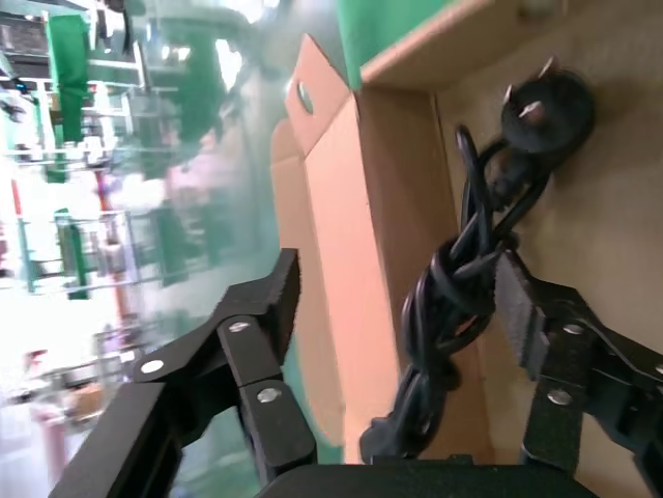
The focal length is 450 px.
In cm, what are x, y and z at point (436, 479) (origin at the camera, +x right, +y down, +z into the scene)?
(1.7, 3.7, 6.9)

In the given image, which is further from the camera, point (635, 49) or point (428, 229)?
point (428, 229)

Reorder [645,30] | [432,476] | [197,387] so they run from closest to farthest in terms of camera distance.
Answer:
[432,476]
[197,387]
[645,30]

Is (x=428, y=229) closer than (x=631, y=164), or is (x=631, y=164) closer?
(x=631, y=164)

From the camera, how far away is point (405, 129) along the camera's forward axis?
0.29 meters

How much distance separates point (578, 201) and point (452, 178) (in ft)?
0.30

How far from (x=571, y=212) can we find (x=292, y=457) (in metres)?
0.20

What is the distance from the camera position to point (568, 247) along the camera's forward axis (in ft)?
0.73

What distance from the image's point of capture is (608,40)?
20.0 cm

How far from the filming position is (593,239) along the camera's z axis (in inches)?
8.37

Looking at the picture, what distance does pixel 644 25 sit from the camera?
0.19 m

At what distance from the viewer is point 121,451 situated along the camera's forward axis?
0.273 feet

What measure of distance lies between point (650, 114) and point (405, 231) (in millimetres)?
146

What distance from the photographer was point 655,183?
18.9 cm

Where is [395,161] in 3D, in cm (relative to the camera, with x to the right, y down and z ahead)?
(4.2, -5.6, 28.9)

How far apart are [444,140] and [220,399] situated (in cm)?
23.4

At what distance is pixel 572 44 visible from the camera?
0.21m

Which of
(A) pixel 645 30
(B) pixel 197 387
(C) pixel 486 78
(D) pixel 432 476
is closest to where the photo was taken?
(D) pixel 432 476

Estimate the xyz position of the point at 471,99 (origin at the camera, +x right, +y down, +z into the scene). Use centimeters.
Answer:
(8.6, -9.2, 27.0)

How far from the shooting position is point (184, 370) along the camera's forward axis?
0.11 metres

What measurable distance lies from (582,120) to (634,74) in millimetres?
31

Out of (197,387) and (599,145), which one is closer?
(197,387)

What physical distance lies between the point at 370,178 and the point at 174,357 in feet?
0.65
